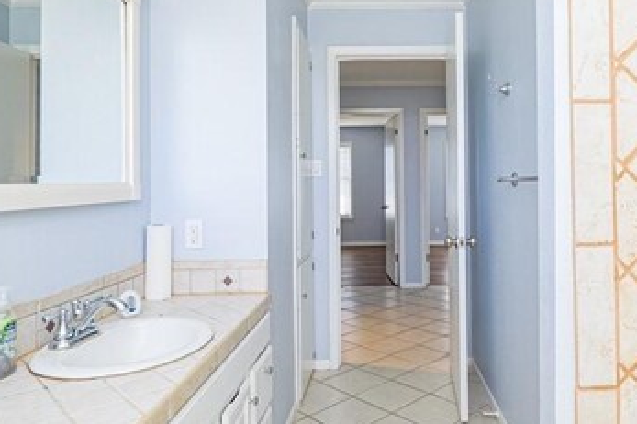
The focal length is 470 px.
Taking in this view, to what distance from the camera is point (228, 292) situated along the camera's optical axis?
1934 mm

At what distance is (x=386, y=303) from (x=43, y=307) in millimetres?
4083

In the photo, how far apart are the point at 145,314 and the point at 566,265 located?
1.30 meters

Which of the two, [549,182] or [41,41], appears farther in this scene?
[41,41]

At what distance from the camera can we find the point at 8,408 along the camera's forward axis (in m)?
1.02

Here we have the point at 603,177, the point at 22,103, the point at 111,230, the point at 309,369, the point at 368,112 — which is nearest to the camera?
the point at 603,177

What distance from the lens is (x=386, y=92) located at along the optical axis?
19.2 feet

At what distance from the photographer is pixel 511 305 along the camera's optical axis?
82.3 inches

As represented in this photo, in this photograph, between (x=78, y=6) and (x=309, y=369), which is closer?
(x=78, y=6)

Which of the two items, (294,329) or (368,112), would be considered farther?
(368,112)

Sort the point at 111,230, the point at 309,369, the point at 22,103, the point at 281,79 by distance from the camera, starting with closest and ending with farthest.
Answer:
the point at 22,103 < the point at 111,230 < the point at 281,79 < the point at 309,369

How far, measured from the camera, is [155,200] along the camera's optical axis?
1993mm

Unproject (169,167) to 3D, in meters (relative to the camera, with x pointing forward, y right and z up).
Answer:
(1.98, -0.57, 0.18)

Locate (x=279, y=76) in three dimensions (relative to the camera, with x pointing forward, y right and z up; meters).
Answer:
(2.20, -0.16, 0.62)

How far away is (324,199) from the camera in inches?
129

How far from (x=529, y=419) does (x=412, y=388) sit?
42.5 inches

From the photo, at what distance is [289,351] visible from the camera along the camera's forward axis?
2.39 metres

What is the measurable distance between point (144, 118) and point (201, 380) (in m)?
1.15

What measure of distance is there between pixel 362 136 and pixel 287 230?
7441mm

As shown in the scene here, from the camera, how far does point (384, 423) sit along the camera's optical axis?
2448 millimetres

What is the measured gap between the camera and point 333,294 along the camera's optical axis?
10.7ft

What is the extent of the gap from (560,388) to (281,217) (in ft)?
4.90

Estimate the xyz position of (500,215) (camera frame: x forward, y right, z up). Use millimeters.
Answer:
(2285, 929, -18)
